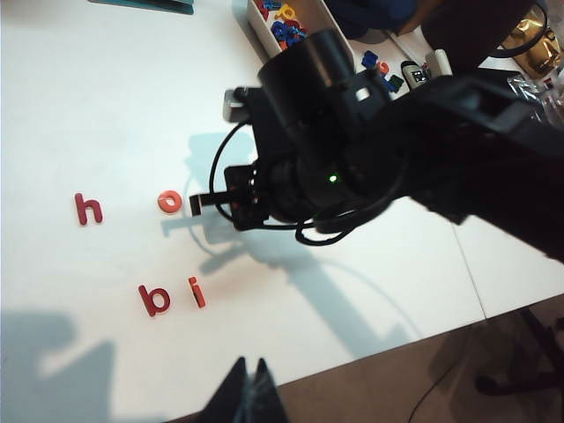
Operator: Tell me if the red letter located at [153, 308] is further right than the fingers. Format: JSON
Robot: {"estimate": false}
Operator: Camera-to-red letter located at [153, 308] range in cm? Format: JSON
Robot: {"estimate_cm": 38.9}
